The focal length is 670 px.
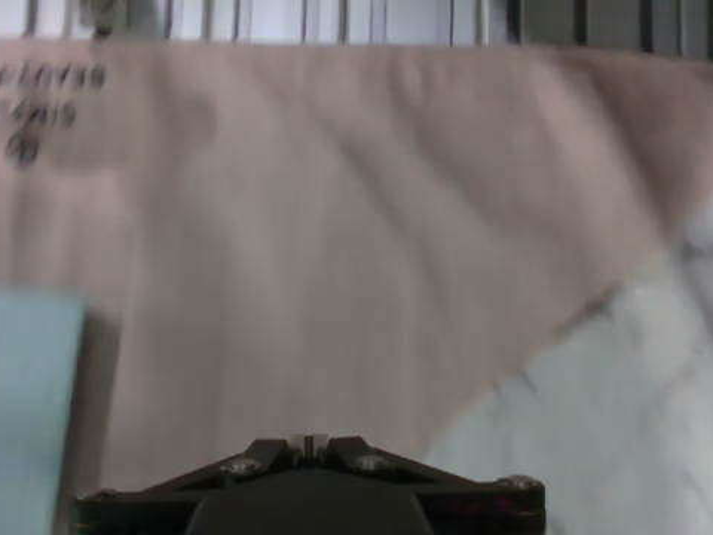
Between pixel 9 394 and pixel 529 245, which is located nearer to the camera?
pixel 9 394

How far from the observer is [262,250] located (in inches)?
14.73

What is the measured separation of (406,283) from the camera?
379 mm

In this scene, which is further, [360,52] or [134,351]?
[360,52]

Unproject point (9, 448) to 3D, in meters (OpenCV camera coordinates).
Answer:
(-0.154, 0.080, 0.292)

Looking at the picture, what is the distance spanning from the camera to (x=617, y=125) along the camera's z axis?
396 millimetres

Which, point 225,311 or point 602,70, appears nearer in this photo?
point 225,311

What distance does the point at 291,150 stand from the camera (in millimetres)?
380

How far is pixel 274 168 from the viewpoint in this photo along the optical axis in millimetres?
378

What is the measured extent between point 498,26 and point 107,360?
0.963 ft

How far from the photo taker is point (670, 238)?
1.285ft

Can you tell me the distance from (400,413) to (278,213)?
131 millimetres

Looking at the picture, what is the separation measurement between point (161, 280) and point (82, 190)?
6.7cm

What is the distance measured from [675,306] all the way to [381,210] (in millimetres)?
173

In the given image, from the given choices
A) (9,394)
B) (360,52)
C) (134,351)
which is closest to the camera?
(9,394)

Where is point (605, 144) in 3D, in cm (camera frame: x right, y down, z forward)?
(14.2, -7.0, 39.4)

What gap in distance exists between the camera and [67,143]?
0.37 m

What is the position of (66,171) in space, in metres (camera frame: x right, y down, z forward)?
(-0.162, -0.054, 0.368)

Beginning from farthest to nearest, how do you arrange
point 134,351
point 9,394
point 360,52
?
point 360,52 > point 134,351 > point 9,394

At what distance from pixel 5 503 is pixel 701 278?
0.38 m

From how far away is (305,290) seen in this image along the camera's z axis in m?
0.37

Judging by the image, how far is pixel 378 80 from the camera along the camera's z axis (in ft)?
1.27
